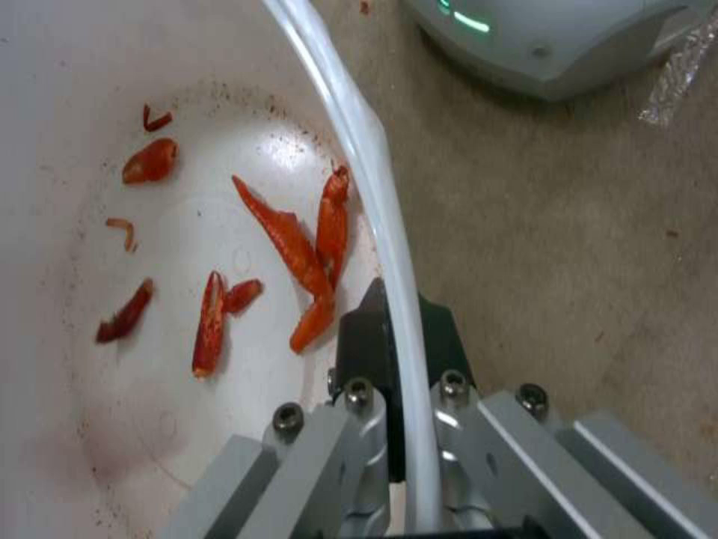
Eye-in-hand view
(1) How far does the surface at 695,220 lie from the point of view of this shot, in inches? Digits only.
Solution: 23.9
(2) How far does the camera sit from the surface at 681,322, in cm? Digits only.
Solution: 61.4
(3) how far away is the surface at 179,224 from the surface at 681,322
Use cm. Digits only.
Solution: 77.2
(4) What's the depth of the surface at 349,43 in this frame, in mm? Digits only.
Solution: 834
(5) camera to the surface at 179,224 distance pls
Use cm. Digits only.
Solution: 19.4
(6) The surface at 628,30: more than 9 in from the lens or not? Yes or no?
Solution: yes
